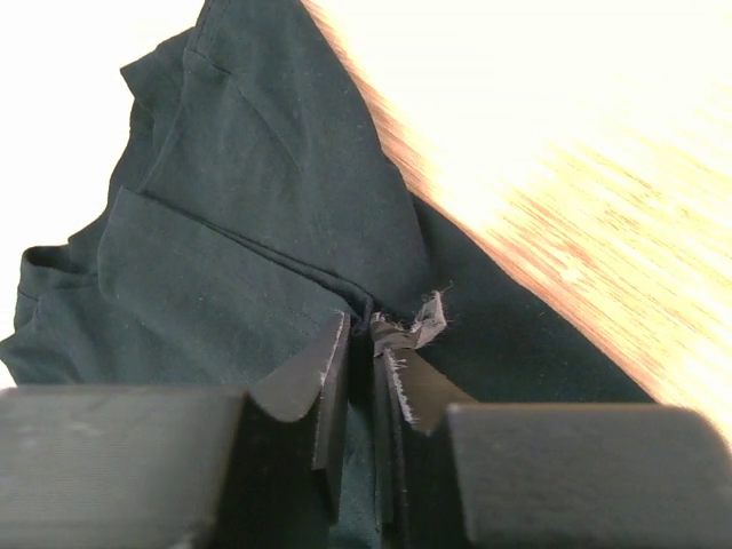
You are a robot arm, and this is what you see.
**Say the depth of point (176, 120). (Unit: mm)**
214 mm

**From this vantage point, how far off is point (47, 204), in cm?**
29.2 cm

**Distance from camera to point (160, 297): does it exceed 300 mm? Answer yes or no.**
no

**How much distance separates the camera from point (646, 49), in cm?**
13.9 cm

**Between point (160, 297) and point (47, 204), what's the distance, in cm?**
15.4 cm

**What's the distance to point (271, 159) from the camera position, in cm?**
18.3 cm

